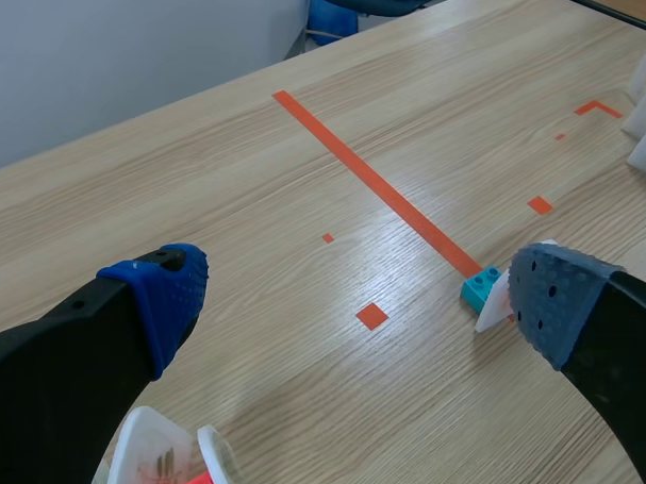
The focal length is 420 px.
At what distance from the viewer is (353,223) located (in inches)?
16.28

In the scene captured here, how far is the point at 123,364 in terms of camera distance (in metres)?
0.087

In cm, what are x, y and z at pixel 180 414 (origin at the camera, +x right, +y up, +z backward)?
(-10.7, -12.9, -31.1)

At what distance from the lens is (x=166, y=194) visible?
1.461 feet

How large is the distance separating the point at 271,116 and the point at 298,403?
1.144 feet

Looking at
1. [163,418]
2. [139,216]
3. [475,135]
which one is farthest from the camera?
[475,135]

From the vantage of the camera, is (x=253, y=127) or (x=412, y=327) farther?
(x=253, y=127)

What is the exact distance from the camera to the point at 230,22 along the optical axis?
4.131 ft

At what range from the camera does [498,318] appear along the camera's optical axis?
34.0cm

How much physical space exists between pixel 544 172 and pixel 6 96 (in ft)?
2.858

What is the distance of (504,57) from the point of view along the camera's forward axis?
0.584 metres

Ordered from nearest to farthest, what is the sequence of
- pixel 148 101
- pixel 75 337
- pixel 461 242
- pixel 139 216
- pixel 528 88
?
pixel 75 337 → pixel 461 242 → pixel 139 216 → pixel 528 88 → pixel 148 101

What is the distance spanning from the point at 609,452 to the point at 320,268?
255 mm

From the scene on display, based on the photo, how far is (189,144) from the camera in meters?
0.493

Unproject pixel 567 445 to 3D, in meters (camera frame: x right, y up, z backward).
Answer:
(0.172, -0.143, -0.289)

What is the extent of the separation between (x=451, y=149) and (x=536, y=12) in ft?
1.235

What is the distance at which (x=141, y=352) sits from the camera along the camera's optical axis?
9.3 centimetres

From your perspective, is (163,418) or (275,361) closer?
(163,418)

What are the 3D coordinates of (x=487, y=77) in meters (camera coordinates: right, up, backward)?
(0.221, 0.221, -0.557)

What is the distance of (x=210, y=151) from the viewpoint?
1.590ft

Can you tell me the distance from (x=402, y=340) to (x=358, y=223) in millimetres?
127

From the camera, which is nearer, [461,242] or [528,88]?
[461,242]

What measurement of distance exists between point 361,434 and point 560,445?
0.460ft
